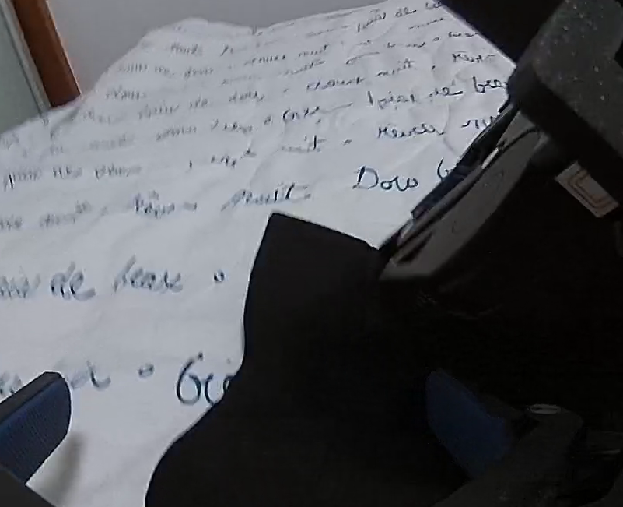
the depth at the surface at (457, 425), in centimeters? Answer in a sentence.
From the lens, the surface at (457, 425) is about 12.0 centimeters away.
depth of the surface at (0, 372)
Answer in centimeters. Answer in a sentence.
Seen from the camera, the surface at (0, 372) lies at a depth of 20.8 centimeters.
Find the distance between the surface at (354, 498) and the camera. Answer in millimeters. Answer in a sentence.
The surface at (354, 498) has a depth from the camera of 121 millimeters.
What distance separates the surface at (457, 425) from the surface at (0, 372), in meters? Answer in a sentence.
Between the surface at (457, 425) and the surface at (0, 372), the distance is 0.180 meters.
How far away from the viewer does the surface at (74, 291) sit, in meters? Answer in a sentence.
The range from the camera to the surface at (74, 291) is 0.252 meters.
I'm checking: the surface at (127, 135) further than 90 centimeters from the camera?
no
